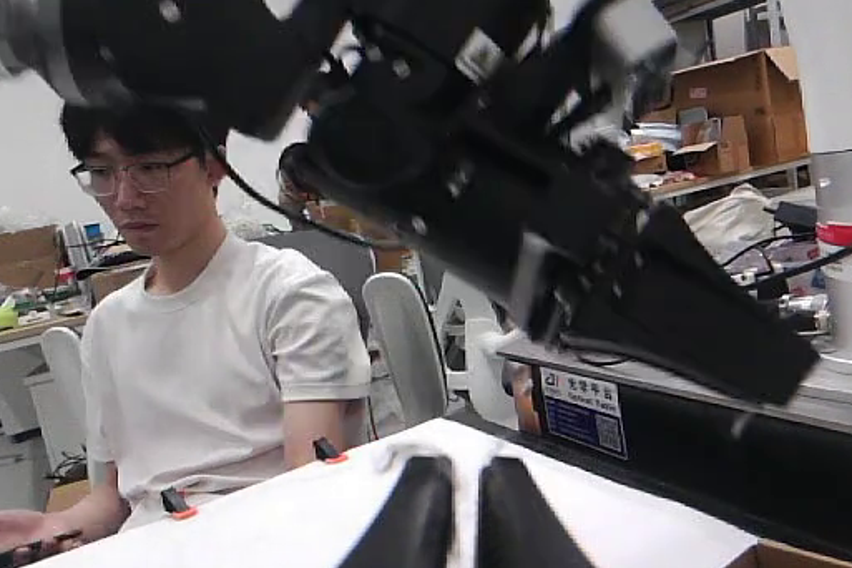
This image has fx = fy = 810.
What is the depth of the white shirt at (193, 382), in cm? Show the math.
Actual size ≈ 36.7 cm
Edge pixels: (88, 431), (352, 309)
Apparent size = √((352 − 88)² + (431 − 309)²) = 291 px
Depth = focal length × actual size / apparent size = 810 × 36.7 / 291 = 102.2 cm
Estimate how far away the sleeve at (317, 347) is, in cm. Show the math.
Actual size ≈ 16.3 cm
Edge pixels: (301, 269), (329, 399)
Apparent size = √((329 − 301)² + (399 − 269)²) = 133 px
Depth = focal length × actual size / apparent size = 810 × 16.3 / 133 = 99.3 cm
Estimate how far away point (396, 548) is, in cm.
8.8
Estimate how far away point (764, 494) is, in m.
0.547
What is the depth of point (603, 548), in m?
0.503
